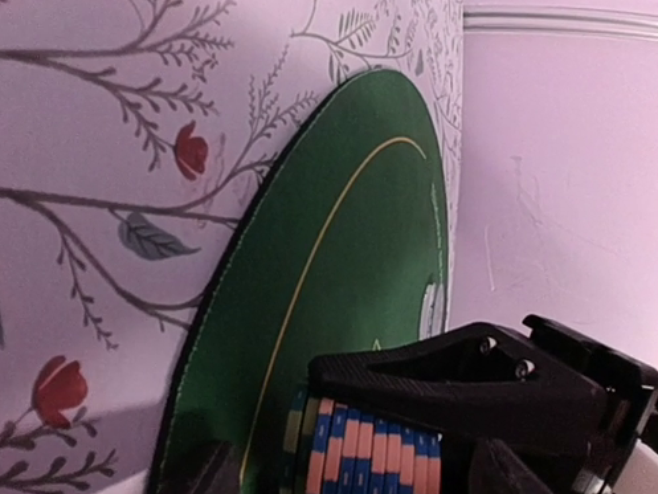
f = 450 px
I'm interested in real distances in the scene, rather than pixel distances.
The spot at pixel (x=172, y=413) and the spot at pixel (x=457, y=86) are 50 cm apart.
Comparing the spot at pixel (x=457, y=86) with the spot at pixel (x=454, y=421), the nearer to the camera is the spot at pixel (x=454, y=421).
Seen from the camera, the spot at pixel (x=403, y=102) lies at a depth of 24 cm.
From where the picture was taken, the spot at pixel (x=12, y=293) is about 5 cm away.
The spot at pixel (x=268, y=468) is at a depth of 13 cm.
